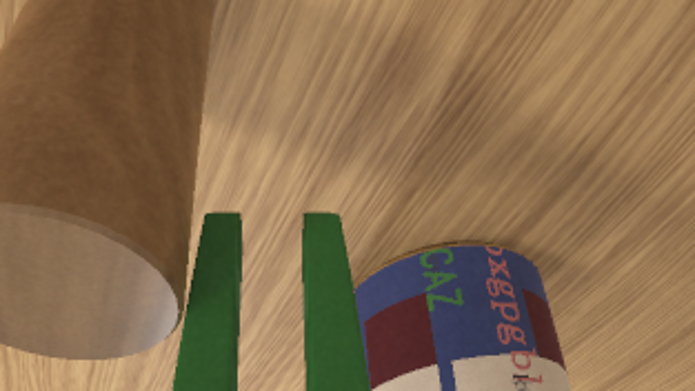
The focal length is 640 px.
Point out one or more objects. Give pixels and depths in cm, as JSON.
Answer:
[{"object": "cylinder", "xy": [78, 163], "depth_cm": 7.8}]

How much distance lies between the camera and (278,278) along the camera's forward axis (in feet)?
0.716

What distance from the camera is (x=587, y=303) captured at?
25.3 centimetres

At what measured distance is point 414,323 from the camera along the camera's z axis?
19.1 cm

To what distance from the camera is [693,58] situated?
0.518ft

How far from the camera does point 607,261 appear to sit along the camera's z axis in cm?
23.0

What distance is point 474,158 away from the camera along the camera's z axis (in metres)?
0.181

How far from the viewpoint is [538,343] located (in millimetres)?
187

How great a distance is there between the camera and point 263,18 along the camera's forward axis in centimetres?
13.9

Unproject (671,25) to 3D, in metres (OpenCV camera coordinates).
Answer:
(0.086, -0.043, 0.149)
